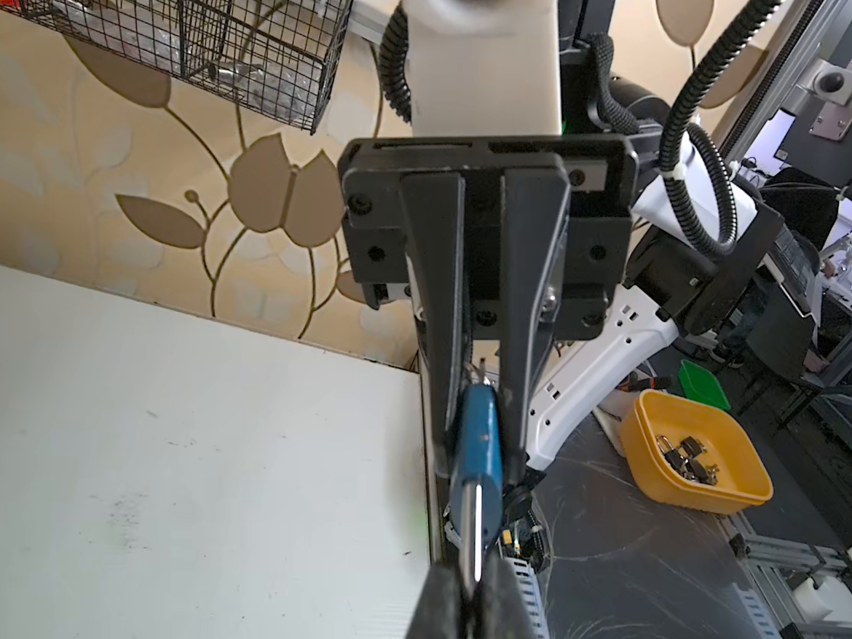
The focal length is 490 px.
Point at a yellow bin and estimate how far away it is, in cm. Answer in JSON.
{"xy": [666, 414], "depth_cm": 85.0}
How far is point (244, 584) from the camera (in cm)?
43.8
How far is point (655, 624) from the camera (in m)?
0.587
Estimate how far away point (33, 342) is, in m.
0.531
